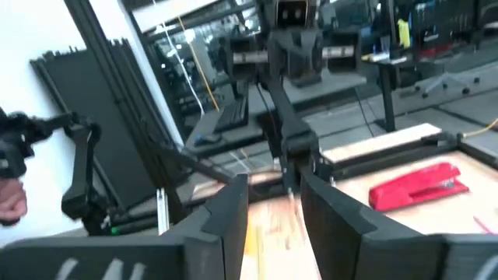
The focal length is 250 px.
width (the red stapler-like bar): 5.8 centimetres
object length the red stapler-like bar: 16.0 centimetres
